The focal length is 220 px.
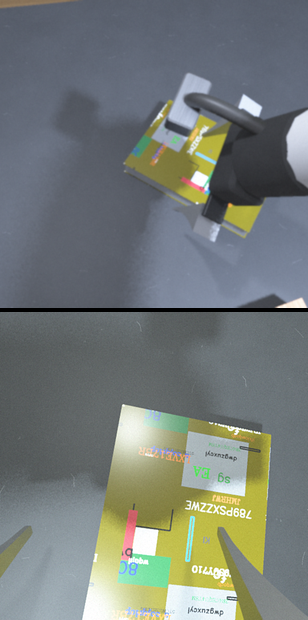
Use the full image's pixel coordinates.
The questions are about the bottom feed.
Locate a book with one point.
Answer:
(177, 518)

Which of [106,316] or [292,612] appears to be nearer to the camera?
[292,612]

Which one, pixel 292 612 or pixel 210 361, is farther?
pixel 210 361

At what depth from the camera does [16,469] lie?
17.6 cm

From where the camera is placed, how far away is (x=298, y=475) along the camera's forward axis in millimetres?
214

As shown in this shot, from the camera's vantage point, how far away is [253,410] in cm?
21.7

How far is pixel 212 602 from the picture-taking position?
0.525ft

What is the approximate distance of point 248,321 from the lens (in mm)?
232

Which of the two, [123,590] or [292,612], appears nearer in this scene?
[292,612]

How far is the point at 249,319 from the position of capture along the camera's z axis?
23.2 cm

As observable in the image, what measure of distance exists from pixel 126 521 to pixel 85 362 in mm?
147

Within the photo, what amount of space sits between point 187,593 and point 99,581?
0.065m

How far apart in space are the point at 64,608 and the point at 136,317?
0.264 metres

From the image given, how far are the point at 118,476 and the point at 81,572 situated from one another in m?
0.084

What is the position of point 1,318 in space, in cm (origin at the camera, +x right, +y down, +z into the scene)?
(-13.5, -13.1, 19.2)

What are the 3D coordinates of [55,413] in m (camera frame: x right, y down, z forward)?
(-0.085, -0.045, 0.188)

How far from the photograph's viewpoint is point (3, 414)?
0.181 meters

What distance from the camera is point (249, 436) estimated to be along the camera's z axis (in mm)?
184
